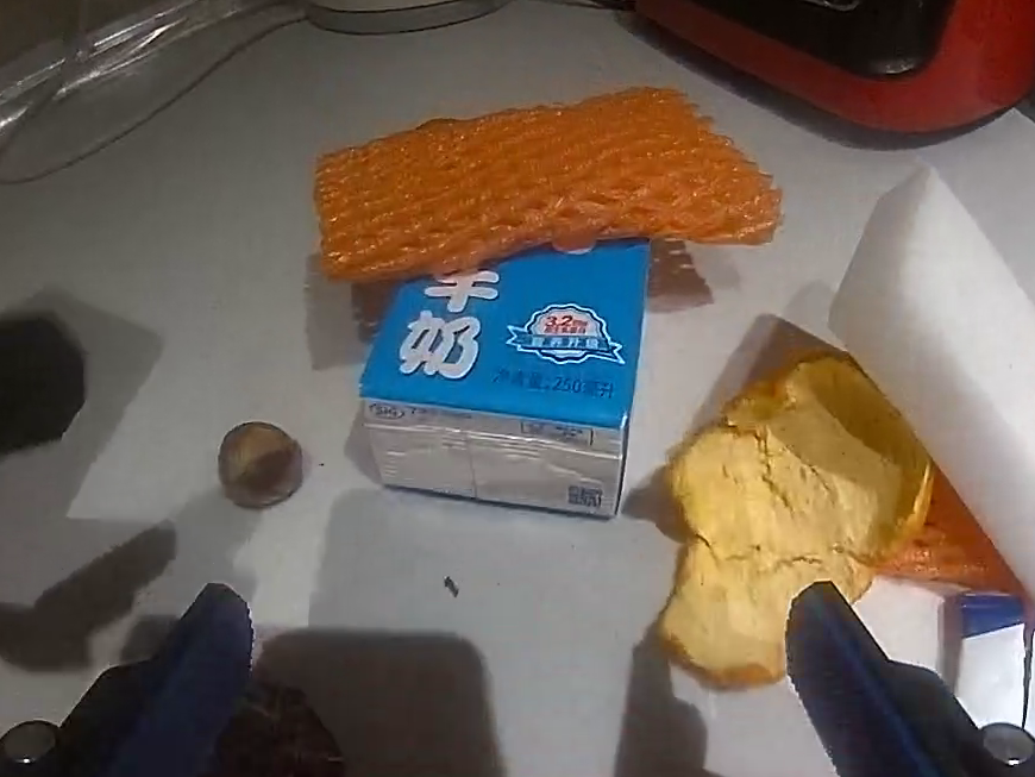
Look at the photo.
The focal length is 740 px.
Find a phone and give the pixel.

I don't see any phone in this image.

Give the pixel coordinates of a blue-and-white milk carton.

(508, 375)

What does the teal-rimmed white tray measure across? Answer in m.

I don't see the teal-rimmed white tray anywhere in the frame.

